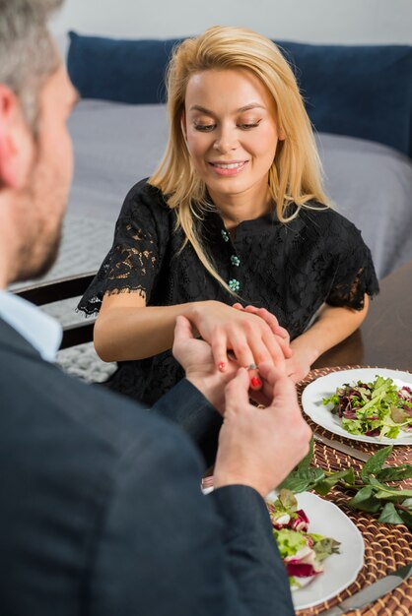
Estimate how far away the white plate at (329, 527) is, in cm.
91.1
